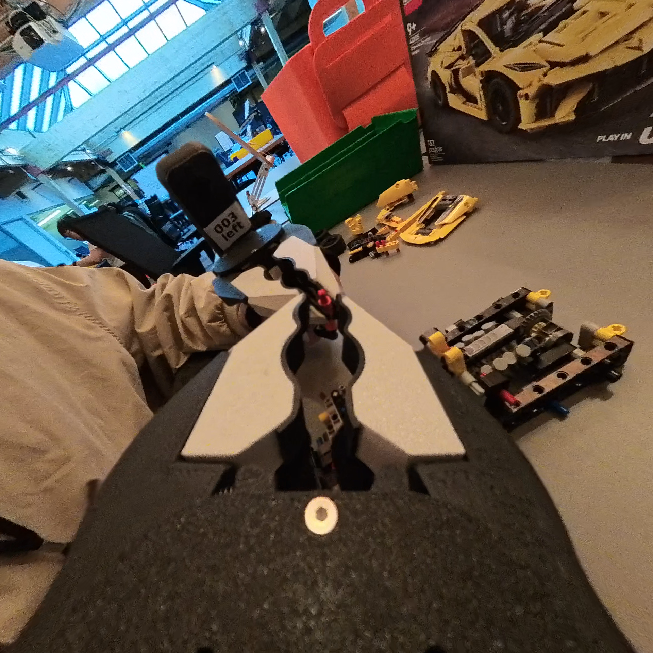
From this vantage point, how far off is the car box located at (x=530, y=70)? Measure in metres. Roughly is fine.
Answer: approx. 0.32m
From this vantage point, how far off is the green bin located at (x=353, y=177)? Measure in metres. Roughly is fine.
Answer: approx. 0.51m
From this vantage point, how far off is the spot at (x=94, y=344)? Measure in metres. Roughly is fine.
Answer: approx. 0.33m
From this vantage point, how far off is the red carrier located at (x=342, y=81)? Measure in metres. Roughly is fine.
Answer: approx. 0.61m
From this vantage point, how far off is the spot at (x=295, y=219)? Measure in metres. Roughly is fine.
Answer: approx. 0.53m
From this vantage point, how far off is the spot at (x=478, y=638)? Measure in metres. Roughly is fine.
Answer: approx. 0.04m
